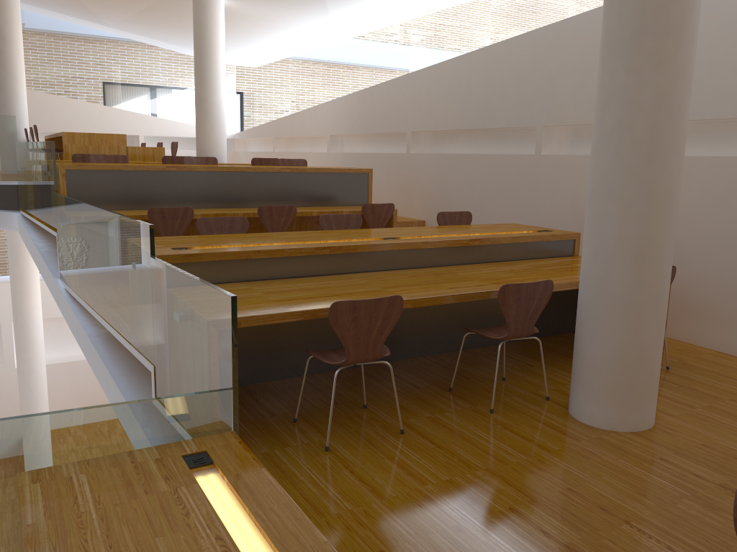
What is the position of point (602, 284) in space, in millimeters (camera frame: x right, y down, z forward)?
(1139, 40, 3114)

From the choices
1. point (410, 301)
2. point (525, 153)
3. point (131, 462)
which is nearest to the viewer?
point (131, 462)

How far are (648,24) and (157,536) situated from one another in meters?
2.82

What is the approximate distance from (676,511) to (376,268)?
7.18ft

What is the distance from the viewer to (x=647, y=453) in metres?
2.94

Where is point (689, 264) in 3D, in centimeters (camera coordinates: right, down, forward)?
(239, -9, 474)

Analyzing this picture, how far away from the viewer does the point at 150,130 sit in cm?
1254

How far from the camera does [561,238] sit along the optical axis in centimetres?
484

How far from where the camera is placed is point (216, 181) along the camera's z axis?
6303 millimetres

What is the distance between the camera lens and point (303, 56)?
34.5ft

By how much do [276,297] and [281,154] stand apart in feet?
27.7

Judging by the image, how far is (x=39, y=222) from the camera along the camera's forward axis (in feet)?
21.4

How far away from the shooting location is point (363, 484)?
2.60 m

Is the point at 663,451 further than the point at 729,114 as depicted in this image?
No

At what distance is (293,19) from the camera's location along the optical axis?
9.40 m

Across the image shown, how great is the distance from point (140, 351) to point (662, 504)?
109 inches

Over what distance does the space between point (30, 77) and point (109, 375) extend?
958cm

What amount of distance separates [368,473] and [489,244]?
88.6 inches

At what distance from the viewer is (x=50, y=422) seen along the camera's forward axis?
7.39 ft

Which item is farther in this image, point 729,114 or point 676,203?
point 729,114

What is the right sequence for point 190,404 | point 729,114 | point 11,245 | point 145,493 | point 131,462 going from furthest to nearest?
point 11,245 → point 729,114 → point 190,404 → point 131,462 → point 145,493

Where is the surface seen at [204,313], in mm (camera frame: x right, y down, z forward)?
(-698, 158, 2721)

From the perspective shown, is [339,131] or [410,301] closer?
[410,301]
